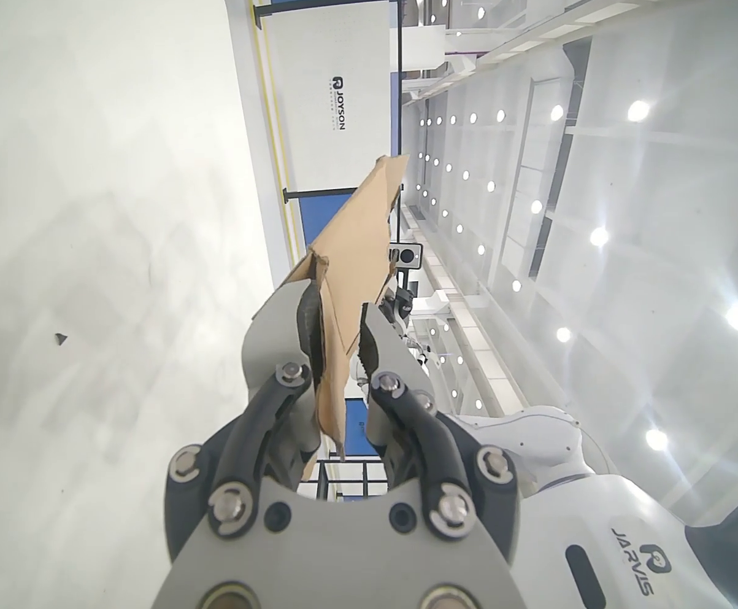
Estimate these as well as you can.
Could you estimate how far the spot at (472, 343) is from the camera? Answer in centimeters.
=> In camera coordinates, the spot at (472, 343) has a depth of 616.8 cm.
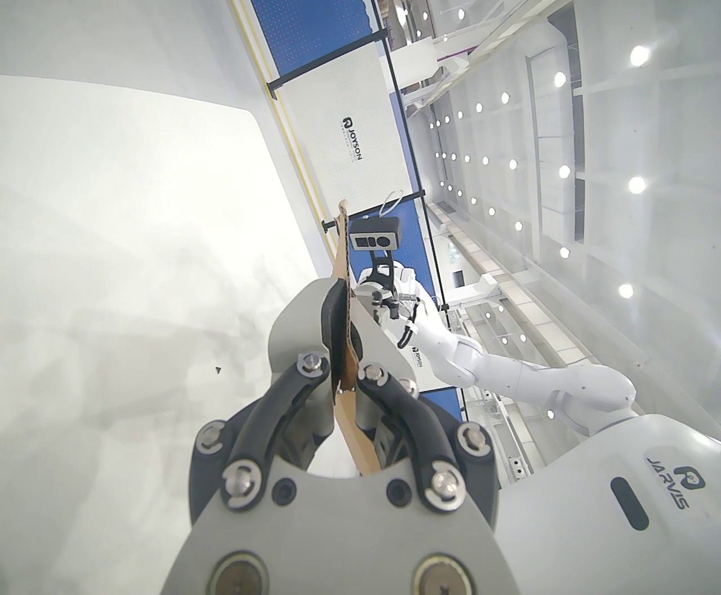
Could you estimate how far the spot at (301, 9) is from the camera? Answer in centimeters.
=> In camera coordinates, the spot at (301, 9) has a depth of 220.2 cm.
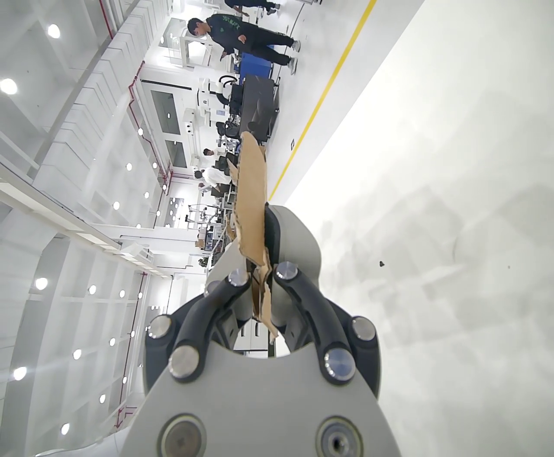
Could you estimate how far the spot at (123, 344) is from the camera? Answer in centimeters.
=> In camera coordinates, the spot at (123, 344) has a depth of 540.5 cm.
